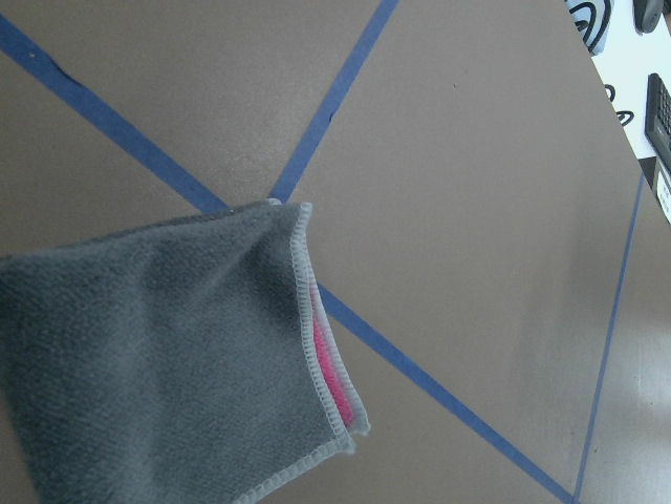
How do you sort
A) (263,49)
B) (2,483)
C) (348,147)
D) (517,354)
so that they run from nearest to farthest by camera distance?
1. (2,483)
2. (263,49)
3. (348,147)
4. (517,354)

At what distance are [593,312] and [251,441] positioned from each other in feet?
1.189

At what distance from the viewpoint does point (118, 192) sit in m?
0.173

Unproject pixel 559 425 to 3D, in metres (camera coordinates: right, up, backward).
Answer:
(0.178, -0.136, -0.386)

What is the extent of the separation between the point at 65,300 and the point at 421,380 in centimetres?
19.2

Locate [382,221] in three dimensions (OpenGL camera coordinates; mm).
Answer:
(25, 18, -263)

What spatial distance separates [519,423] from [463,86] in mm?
237

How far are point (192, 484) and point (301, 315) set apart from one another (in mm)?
79

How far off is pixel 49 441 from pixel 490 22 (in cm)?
35.7

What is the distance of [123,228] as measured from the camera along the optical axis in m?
0.173

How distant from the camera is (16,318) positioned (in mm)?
147

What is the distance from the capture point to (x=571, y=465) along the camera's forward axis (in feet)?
1.306

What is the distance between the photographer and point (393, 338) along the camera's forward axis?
0.265 m

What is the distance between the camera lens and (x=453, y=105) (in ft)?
1.025

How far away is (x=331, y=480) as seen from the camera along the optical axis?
232 mm

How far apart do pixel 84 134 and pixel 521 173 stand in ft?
0.990

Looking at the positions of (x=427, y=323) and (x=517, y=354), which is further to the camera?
(x=517, y=354)

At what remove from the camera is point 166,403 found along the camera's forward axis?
0.177 m

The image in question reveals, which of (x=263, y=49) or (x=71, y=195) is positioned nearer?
(x=71, y=195)

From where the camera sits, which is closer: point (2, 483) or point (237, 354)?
point (2, 483)

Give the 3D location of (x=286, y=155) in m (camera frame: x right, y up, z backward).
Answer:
(-0.022, 0.045, -0.223)

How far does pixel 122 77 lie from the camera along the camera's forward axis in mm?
176

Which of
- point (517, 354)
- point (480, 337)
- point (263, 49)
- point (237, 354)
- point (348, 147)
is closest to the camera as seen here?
point (237, 354)
